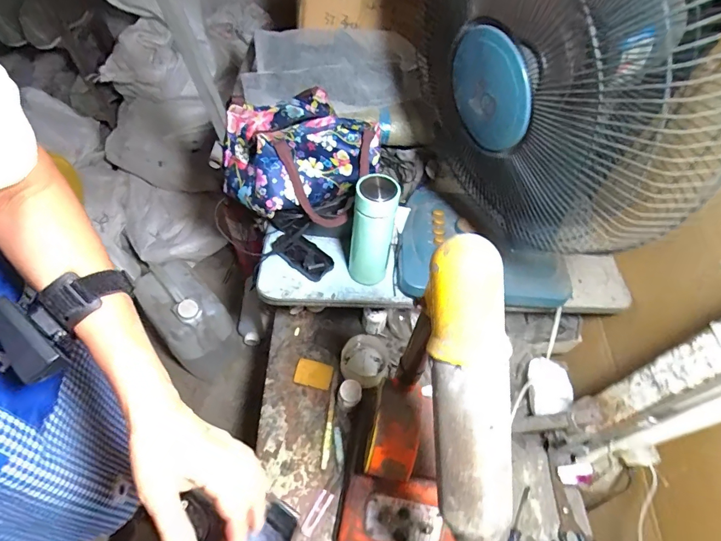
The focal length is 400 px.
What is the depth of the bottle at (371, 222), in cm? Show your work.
Endpoints: (379, 173), (368, 285)
Actual span ~ 17.6 cm
Apparent span = sqrt((379 - 368)**2 + (285 - 173)**2) = 113 px
Distance = focal length * actual span / apparent span = 400 * 17.6 / 113 = 62.3 cm
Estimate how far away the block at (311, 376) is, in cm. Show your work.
Endpoints: (295, 369), (332, 378)
Actual span ~ 7.5 cm
Apparent span = sqrt((332 - 295)**2 + (378 - 369)**2) = 38 px
Distance = focal length * actual span / apparent span = 400 * 7.5 / 38 = 78.9 cm
